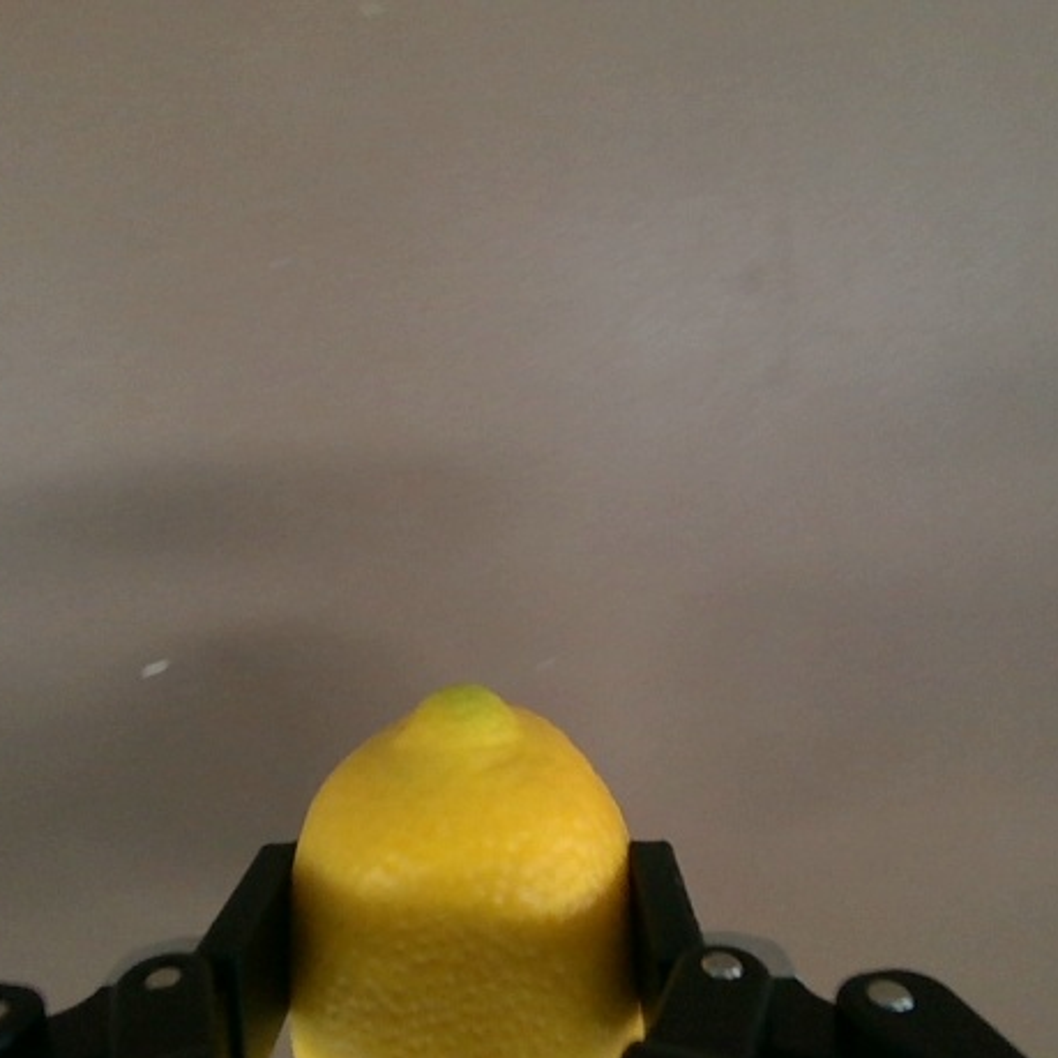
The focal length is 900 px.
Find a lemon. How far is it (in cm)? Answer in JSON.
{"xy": [459, 863], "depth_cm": 13.2}
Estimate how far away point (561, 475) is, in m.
0.296
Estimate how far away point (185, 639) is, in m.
0.298
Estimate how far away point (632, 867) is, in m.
0.145
